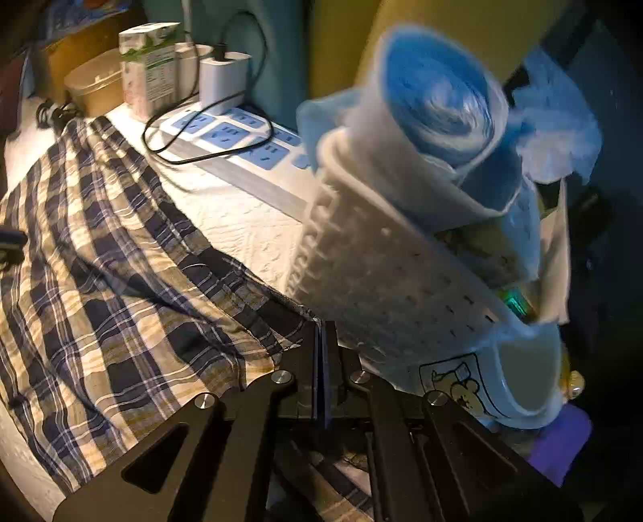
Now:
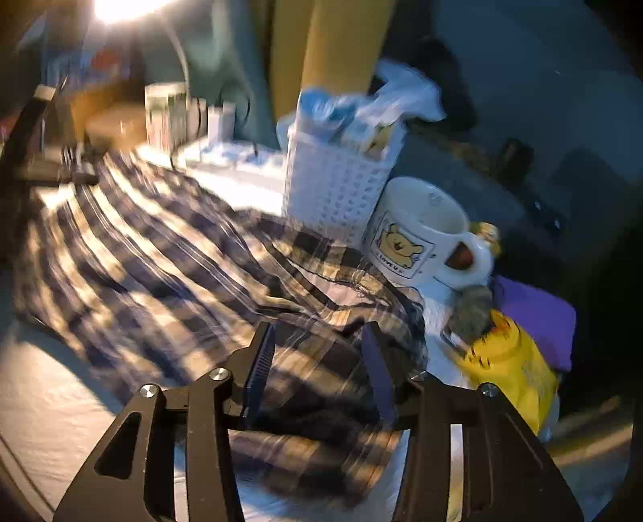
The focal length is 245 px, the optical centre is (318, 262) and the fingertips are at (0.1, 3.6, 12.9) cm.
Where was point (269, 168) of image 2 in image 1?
[284, 168]
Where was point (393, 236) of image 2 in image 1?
[464, 391]
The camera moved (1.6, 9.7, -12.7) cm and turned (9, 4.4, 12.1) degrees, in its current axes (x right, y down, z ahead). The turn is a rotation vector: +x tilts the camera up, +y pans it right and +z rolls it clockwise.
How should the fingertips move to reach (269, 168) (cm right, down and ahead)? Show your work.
Same point in image 1: (284, 168)
Lens distortion: too large to triangulate
Depth by eye: about 31.6 cm
Right of the camera: about -6.9 cm
Down from the camera: about -13.1 cm
From the fingertips = (right, down, depth) - fingertips = (-6.9, -13.1, 31.6) - (0.1, 3.6, 12.9) = (-7.0, -16.7, 18.7) cm
Is that point where the fingertips would close? no
